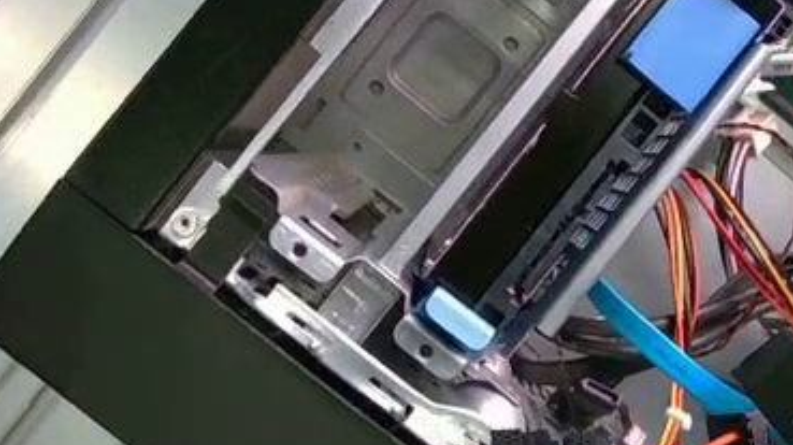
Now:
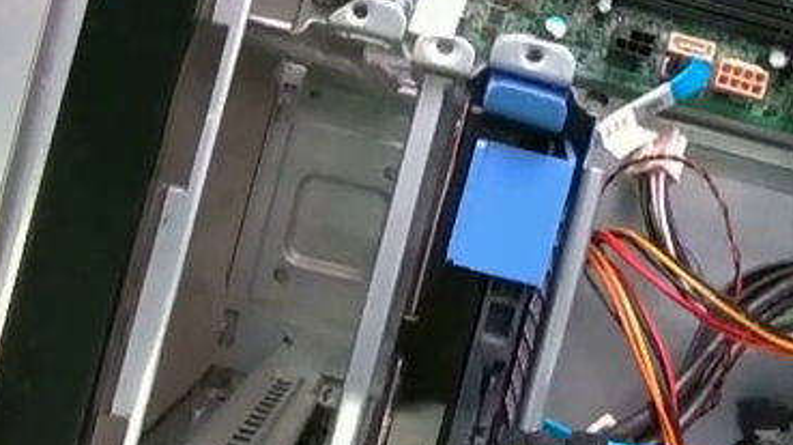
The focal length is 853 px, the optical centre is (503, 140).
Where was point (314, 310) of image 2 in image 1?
[391, 131]
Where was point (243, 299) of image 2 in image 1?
[335, 94]
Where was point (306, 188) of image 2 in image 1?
[431, 23]
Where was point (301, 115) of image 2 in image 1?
out of view
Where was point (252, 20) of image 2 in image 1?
out of view
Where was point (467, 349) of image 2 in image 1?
[602, 140]
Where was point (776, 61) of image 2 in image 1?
out of view
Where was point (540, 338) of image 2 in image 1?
[660, 164]
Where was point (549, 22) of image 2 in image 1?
out of view
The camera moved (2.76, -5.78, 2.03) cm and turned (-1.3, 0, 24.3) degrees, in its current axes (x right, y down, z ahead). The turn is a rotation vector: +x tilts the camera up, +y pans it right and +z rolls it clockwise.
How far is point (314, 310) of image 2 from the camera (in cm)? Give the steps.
Match in image 1: (391, 131)
Lens distortion: small
With the camera's turn undone = (391, 131) rotated by (1.3, 0, -24.3) degrees = (393, 159)
Parallax in y = 159 - 310 = -151 px
Pixels from centre = 159 - 140 = 19 px
Depth = (focal length * move down - pixels from centre * move ahead) / parallax = (853 * (-5.78) - 19 * 2.03) / (-151) = (-4930.34 - 38.57) / (-151) = -4968.91 / (-151) = 32.9 cm
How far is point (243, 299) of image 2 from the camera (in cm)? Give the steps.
Match in image 1: (335, 94)
Lens distortion: small
With the camera's turn undone = (335, 94) rotated by (1.3, 0, -24.3) degrees = (327, 148)
Parallax in y = 148 - 299 = -151 px
Pixels from centre = 148 - 140 = 8 px
Depth = (focal length * move down - pixels from centre * move ahead) / parallax = (853 * (-5.78) - 8 * 2.03) / (-151) = (-4930.34 - 16.24) / (-151) = -4946.58 / (-151) = 32.8 cm
